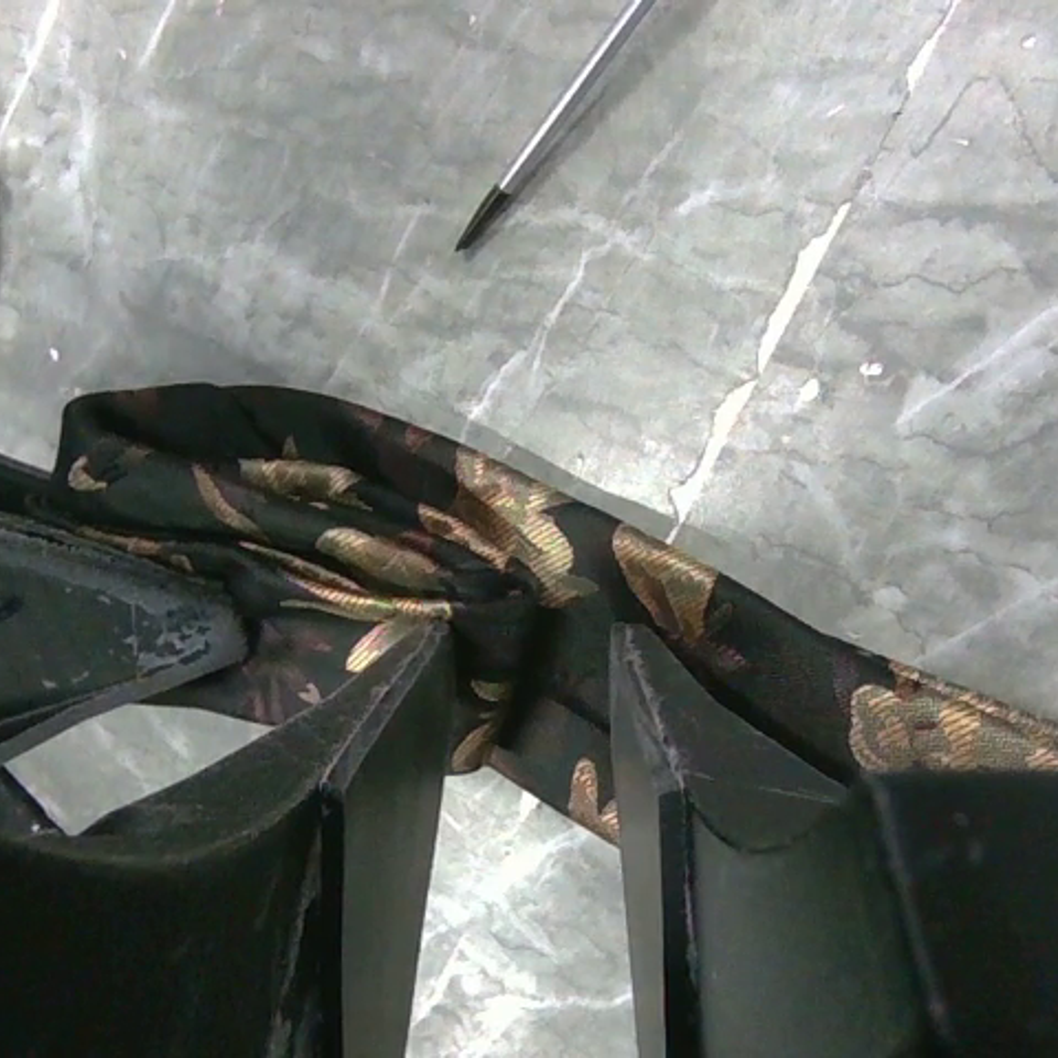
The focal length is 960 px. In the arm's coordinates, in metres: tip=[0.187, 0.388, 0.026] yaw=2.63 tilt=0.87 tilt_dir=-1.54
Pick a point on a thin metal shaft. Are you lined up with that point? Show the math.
Thin metal shaft: at (554, 126)
Spot straight below the gripper: (531, 644)
Error right in the picture ≈ -0.001 m
Error up in the picture ≈ 0.080 m
Picture right, in the arm's axes = (cos(yaw), sin(yaw)) = (cos(2.63), sin(2.63)) = (-0.872, 0.490)
Picture up, in the arm's axes = (-sin(yaw), cos(yaw)) = (-0.490, -0.872)
Move = error right · picture right + error up · picture up = -0.001 · (-0.872, 0.490) + 0.080 · (-0.490, -0.872) = (-0.038, -0.070) m
Target = tip + move = (0.187, 0.388) + (-0.038, -0.070) = (0.149, 0.318) m
Length of the move = √((-0.038)² + (-0.070)²) = 0.080 m
Lined up (within 0.02 m)? 0.080 ≥ 0.02, so no
